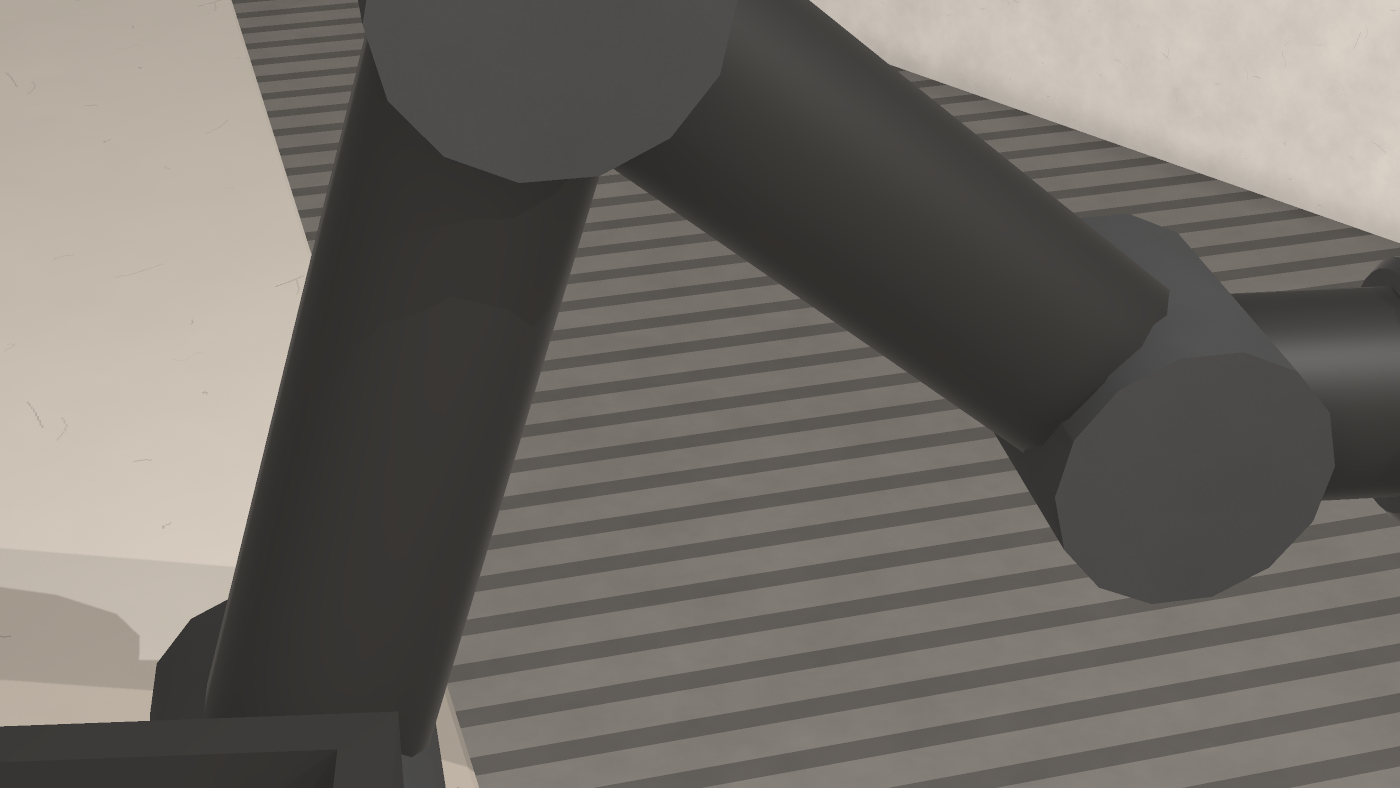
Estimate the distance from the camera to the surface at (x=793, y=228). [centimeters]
53
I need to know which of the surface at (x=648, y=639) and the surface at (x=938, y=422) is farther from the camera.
surface at (x=938, y=422)
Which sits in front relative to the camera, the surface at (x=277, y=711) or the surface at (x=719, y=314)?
surface at (x=277, y=711)
